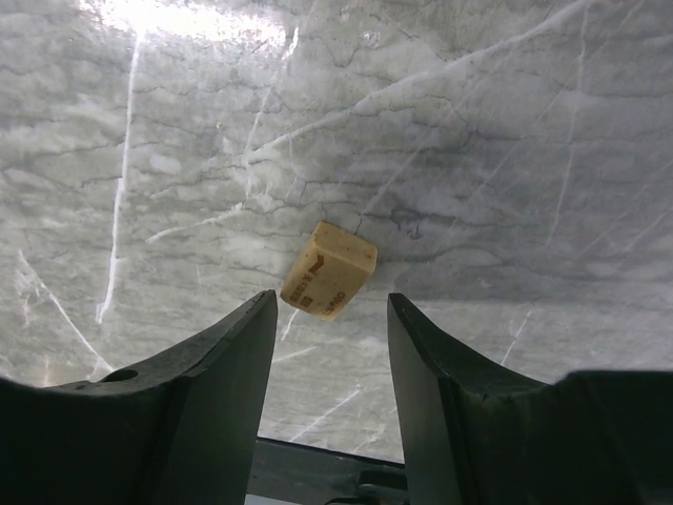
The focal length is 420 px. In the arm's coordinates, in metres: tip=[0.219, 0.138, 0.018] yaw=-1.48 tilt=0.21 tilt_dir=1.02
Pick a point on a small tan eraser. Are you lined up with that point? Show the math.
Small tan eraser: at (334, 265)
Going straight down, the gripper lands at: (329, 301)
Offset right in the image ≈ 0.004 m
Offset up in the image ≈ 0.023 m
Image right, in the arm's axes = (cos(yaw), sin(yaw)) = (cos(-1.48), sin(-1.48)) = (0.091, -0.996)
Image up, in the arm's axes = (-sin(yaw), cos(yaw)) = (0.996, 0.091)
Move = offset right × image right + offset up × image up = 0.004 × (0.091, -0.996) + 0.023 × (0.996, 0.091) = (0.023, -0.002) m
New position = tip + move = (0.219, 0.138) + (0.023, -0.002) = (0.242, 0.136) m
Distance to move = √(0.023² + (-0.002)²) = 0.023 m
Lined up (within 0.02 m)? 0.023 ≥ 0.02, so no
